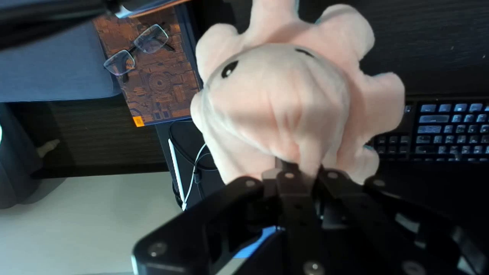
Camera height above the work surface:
509 millimeters.
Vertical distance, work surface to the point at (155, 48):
55 millimeters.
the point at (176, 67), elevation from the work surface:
51 millimeters.
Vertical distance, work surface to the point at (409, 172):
80 millimeters.
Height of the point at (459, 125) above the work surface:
27 millimeters.
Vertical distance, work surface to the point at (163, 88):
49 millimeters.
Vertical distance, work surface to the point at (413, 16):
0 millimeters.
